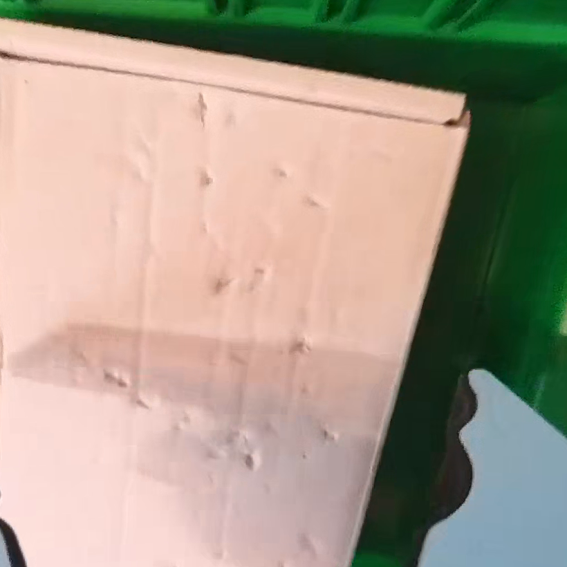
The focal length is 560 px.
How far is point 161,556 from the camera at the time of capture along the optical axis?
147mm

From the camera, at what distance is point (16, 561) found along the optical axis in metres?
0.065

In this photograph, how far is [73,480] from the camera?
0.142m

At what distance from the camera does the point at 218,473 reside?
14.4 cm

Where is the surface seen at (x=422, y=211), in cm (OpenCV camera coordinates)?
(3.0, -1.4, 13.7)

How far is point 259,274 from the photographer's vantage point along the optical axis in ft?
0.452

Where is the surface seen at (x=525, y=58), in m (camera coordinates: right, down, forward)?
(0.052, -0.047, 0.146)

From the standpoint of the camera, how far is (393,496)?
0.204 m

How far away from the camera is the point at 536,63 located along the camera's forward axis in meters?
0.150

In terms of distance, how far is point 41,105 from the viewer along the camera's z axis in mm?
129

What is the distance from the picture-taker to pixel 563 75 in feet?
0.514
